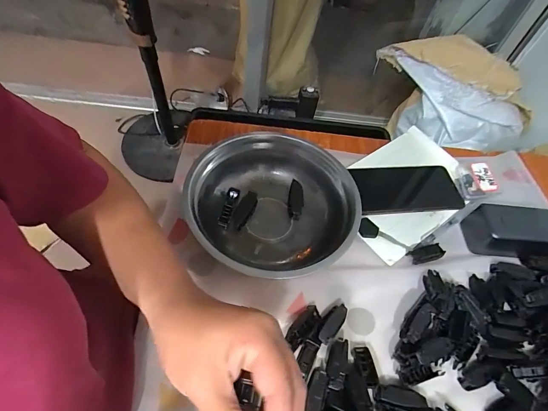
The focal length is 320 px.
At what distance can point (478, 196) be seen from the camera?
1.528 feet

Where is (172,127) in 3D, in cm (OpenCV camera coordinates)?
(-37.7, -28.9, 119.9)

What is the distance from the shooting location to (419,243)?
0.425 m

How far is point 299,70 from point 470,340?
110.4cm

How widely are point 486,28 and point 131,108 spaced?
1300mm

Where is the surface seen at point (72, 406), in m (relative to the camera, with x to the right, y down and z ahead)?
(-0.114, 0.114, 0.183)

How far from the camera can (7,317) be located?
0.158 m

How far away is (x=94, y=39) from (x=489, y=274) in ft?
6.197

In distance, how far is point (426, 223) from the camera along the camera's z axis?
1.457 feet

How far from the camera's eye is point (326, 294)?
37.6 centimetres

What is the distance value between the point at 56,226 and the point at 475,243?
1.598 feet

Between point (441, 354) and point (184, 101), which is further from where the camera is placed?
point (184, 101)

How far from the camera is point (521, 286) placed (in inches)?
15.68

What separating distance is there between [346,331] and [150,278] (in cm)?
23.3

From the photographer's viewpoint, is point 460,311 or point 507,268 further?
point 507,268

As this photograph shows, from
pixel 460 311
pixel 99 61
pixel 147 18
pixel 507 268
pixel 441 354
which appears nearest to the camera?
pixel 441 354

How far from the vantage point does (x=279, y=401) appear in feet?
0.569

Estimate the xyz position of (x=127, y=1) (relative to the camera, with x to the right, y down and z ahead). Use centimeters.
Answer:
(-33.5, -46.7, 74.4)

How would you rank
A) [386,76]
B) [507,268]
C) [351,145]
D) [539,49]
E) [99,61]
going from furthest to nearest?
1. [99,61]
2. [386,76]
3. [539,49]
4. [351,145]
5. [507,268]

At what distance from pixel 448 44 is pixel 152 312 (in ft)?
3.639

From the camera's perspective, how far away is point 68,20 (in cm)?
160.3

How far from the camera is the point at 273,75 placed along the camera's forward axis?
1.260m
